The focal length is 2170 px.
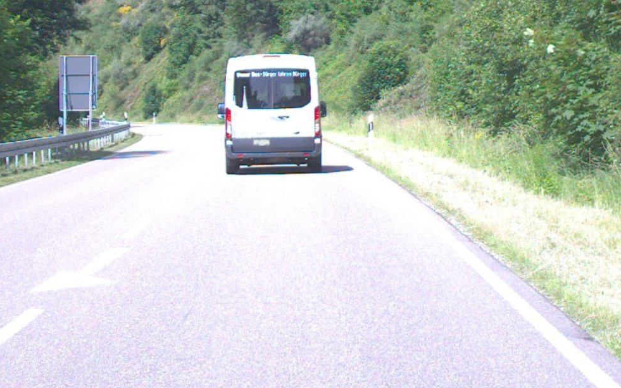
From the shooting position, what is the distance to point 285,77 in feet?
144

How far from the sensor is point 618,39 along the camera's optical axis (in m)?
34.4

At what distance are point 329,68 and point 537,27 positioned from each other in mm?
6138

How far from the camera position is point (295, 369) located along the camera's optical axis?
1241 cm

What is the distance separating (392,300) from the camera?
16519 millimetres

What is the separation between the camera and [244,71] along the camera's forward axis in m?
43.7

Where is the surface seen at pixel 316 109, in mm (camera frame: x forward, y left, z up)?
(43719, -130, 1688)

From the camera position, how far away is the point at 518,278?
18420 mm

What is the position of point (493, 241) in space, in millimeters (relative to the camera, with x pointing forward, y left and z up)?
(23176, -1951, -502)

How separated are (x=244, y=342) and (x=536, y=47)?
2557 cm

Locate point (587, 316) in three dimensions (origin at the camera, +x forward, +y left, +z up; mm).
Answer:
(15578, -1986, -870)

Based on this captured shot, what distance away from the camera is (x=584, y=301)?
16394mm

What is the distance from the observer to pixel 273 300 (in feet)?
54.2

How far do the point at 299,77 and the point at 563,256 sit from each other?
24.0 meters

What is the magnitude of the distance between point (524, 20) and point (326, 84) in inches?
232

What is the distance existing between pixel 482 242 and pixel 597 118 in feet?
41.3

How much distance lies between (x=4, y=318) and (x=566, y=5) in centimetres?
2408

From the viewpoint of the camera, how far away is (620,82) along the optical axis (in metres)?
35.8
